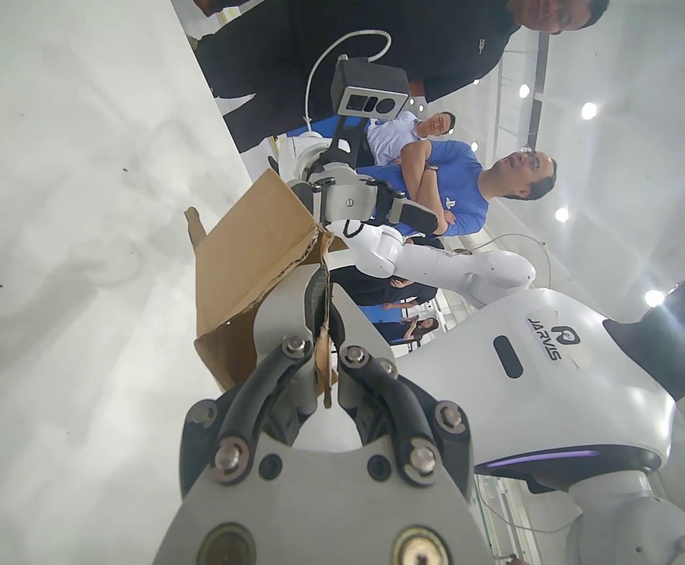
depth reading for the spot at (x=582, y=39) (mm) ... 2442
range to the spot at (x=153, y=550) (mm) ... 240
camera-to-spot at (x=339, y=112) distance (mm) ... 236
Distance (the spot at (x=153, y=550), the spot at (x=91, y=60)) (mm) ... 555
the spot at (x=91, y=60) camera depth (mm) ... 267
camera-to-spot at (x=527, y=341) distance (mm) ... 355
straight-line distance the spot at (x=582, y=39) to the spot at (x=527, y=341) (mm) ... 4398
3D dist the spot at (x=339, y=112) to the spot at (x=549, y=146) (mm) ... 4763
